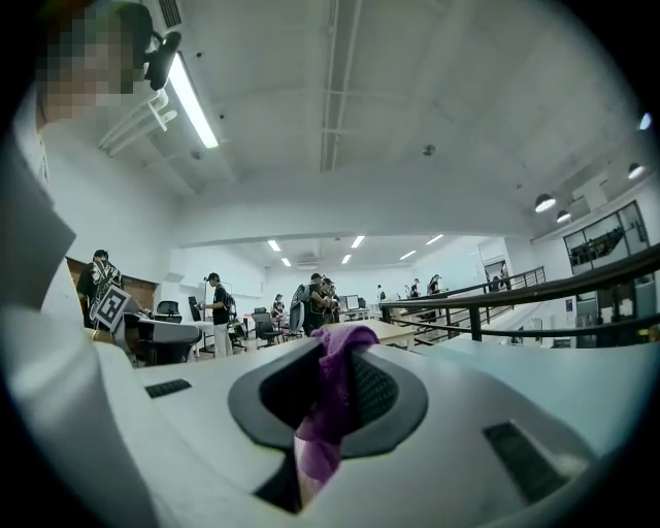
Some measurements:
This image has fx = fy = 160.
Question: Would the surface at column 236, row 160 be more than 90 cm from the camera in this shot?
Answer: yes

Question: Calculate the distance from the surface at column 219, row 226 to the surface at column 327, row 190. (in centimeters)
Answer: 197.2 cm

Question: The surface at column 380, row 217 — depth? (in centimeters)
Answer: 255.7 cm

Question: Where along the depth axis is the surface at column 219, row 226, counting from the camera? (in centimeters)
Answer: 229.5 cm

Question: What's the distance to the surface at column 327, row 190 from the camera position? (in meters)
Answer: 2.557 m

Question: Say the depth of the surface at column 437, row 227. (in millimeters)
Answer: 2615 mm

